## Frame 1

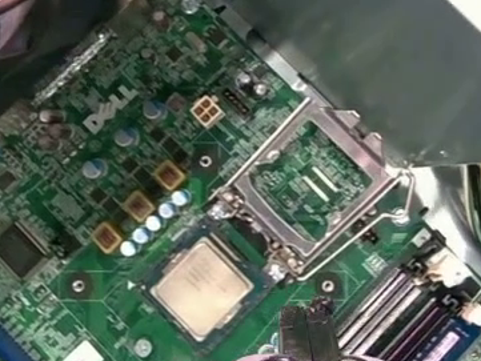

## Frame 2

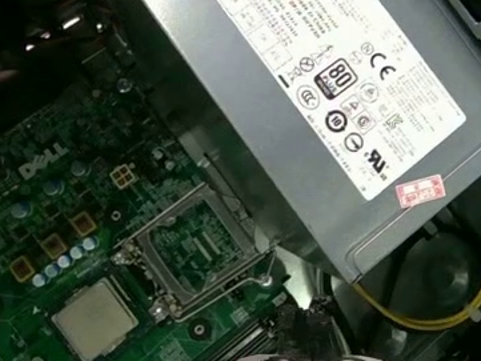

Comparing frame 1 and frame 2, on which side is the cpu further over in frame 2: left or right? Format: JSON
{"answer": "left"}

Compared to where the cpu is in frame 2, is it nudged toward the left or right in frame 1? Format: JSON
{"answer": "right"}

